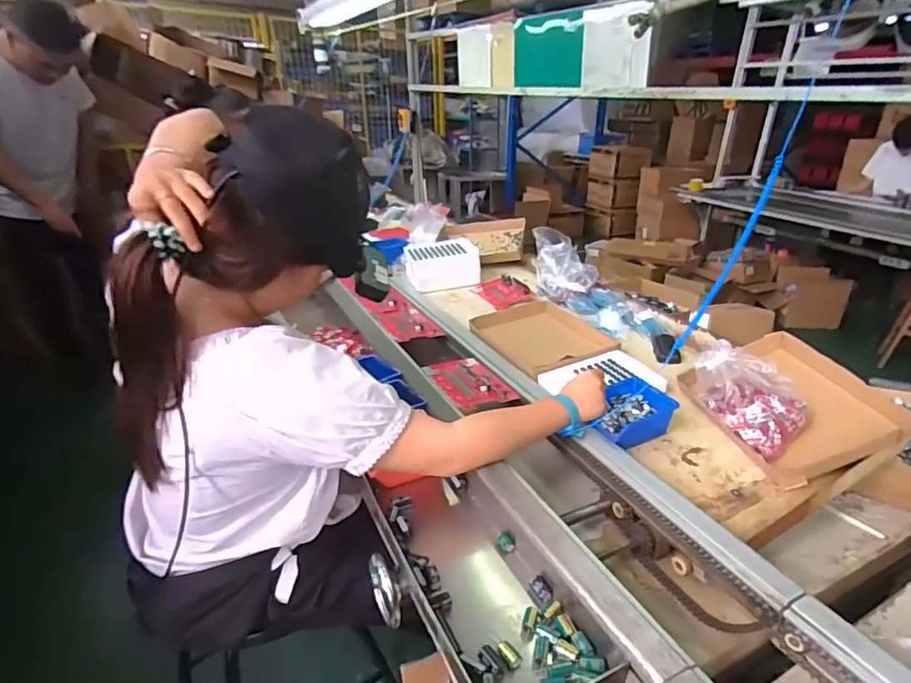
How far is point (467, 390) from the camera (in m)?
1.043
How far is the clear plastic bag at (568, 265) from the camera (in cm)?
141.0
